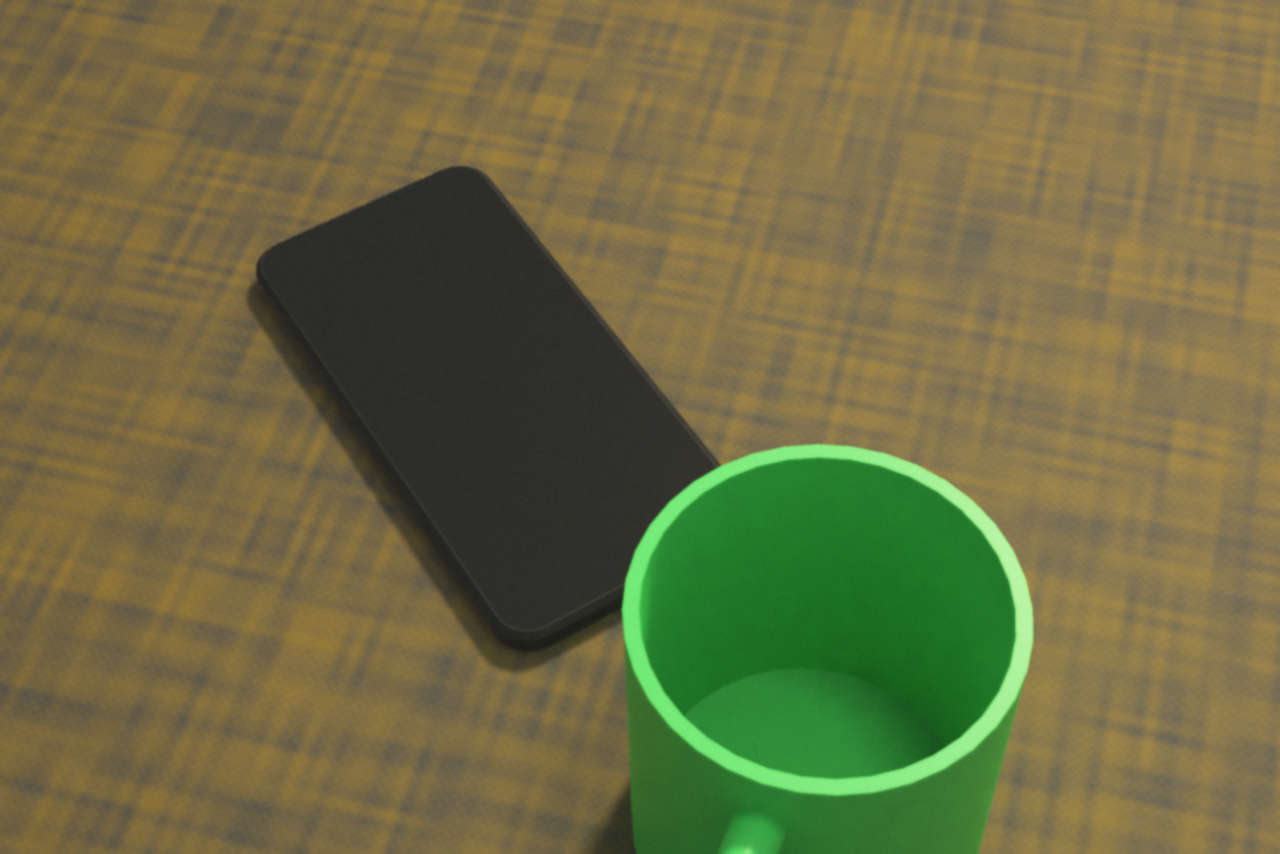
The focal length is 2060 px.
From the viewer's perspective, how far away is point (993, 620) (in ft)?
1.320

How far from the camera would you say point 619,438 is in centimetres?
50.5

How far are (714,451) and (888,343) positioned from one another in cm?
5.7

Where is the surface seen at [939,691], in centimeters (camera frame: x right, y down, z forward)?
(6.5, 5.8, 44.7)

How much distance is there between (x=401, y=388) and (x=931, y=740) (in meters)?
0.159

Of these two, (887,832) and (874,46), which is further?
(874,46)

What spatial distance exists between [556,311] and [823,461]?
0.142 meters

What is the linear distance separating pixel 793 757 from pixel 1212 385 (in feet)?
0.505

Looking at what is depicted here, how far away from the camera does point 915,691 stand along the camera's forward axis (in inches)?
18.00

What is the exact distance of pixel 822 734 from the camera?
0.460 meters

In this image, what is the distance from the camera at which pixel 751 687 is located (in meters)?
0.468

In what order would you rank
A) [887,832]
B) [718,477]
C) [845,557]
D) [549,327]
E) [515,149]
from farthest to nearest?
[515,149] > [549,327] > [845,557] > [718,477] > [887,832]

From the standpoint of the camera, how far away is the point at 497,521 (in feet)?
1.611

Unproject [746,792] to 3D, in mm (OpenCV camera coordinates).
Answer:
(19, 65, 368)

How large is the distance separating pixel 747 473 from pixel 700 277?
0.151m

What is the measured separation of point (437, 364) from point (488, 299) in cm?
2.4

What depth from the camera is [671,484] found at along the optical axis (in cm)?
49.7

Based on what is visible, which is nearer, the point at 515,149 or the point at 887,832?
the point at 887,832

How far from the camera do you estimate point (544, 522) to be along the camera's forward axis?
1.610 feet

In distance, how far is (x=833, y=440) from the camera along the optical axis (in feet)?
1.687

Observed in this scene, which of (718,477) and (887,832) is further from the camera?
(718,477)

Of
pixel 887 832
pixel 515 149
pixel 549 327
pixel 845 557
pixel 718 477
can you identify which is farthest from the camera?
pixel 515 149

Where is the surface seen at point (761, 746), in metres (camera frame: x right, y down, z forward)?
(0.027, 0.071, 0.459)
